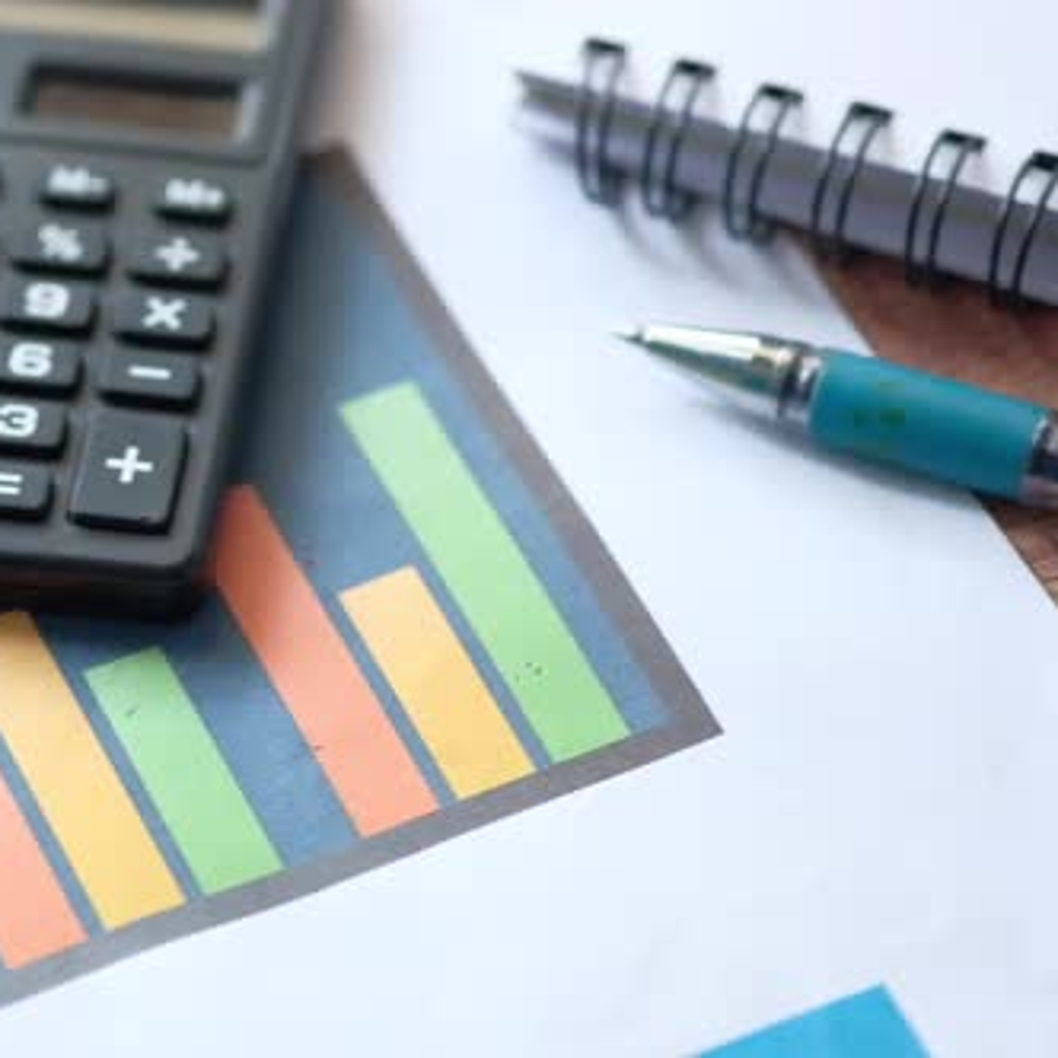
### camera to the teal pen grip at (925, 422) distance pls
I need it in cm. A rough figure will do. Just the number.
45

